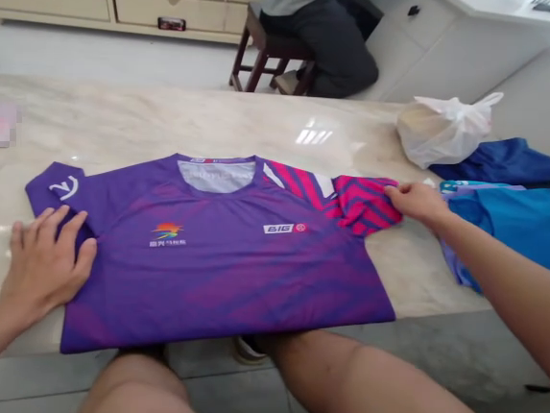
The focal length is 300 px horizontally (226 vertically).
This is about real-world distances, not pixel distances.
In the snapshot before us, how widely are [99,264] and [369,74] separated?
3.774ft

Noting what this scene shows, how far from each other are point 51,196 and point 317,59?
42.09 inches

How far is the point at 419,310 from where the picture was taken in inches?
20.45

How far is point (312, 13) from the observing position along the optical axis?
0.962m

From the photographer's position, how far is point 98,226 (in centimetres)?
42.8

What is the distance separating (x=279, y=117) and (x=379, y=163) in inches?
10.88

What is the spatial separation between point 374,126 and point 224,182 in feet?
1.589

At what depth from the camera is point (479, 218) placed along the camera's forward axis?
1.956 ft

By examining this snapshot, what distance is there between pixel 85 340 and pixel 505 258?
1.654 ft

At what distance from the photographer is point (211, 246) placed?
1.546 feet

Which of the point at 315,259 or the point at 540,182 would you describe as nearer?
the point at 315,259

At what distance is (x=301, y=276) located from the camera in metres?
0.487

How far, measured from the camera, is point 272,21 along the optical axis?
1.005 meters

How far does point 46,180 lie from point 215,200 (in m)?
0.287

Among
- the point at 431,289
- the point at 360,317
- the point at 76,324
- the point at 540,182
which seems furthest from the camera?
the point at 540,182

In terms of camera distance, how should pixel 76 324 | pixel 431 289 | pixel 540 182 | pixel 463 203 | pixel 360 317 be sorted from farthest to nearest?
pixel 540 182 → pixel 463 203 → pixel 431 289 → pixel 360 317 → pixel 76 324

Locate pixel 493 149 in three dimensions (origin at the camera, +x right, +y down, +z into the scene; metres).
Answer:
(0.506, -0.184, 0.795)

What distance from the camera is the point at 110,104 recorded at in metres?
0.591

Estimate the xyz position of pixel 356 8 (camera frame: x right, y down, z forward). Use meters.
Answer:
(0.333, -1.100, 1.259)

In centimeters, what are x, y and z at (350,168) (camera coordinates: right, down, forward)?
(15.9, -11.3, 68.4)

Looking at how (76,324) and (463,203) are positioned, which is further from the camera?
(463,203)

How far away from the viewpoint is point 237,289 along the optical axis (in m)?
0.441

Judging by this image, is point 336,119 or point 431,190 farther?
point 336,119
